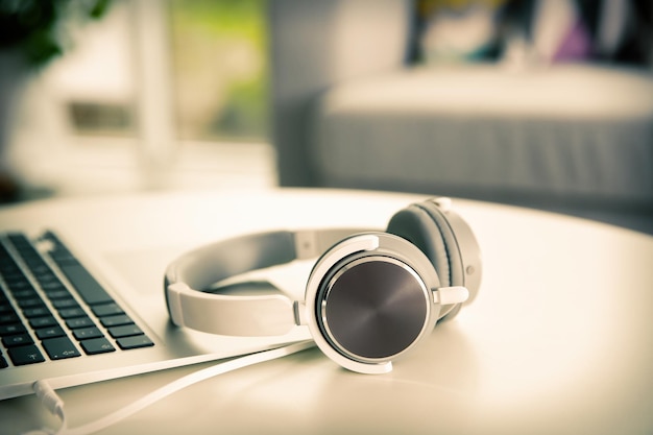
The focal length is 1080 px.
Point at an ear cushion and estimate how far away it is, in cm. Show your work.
Location: (448, 242)
Endpoints: (431, 201), (462, 285)
Size in pixels = √((462 - 431)² + (285 - 201)²) = 90 px
Actual size ≈ 5.4 cm
Depth = focal length · actual size / size in pixels = 1080 · 5.4 / 90 = 64.8 cm
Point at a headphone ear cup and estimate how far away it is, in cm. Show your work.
Location: (422, 238)
Endpoints: (401, 210), (450, 285)
Size in pixels = √((450 - 401)² + (285 - 210)²) = 90 px
Actual size ≈ 5.5 cm
Depth = focal length · actual size / size in pixels = 1080 · 5.5 / 90 = 66.0 cm
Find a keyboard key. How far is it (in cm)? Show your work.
Location: (86, 284)
Endpoints: (61, 264), (105, 303)
Size in pixels = √((105 - 61)² + (303 - 264)²) = 59 px
Actual size ≈ 4.1 cm
Depth = focal length · actual size / size in pixels = 1080 · 4.1 / 59 = 75.1 cm
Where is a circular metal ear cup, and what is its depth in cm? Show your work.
Location: (370, 300)
Endpoints: (333, 360), (408, 241)
Size in pixels = √((408 - 333)² + (360 - 241)²) = 141 px
Actual size ≈ 7.9 cm
Depth = focal length · actual size / size in pixels = 1080 · 7.9 / 141 = 60.5 cm
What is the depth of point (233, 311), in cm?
62.4
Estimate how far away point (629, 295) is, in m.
0.749
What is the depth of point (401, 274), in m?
0.610
